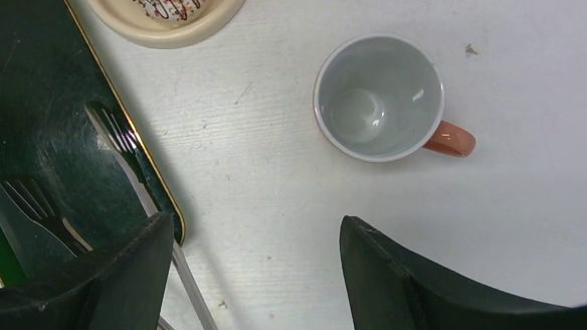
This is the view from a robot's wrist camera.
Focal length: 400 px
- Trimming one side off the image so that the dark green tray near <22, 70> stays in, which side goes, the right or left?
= right
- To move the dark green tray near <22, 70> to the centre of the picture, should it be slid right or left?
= right
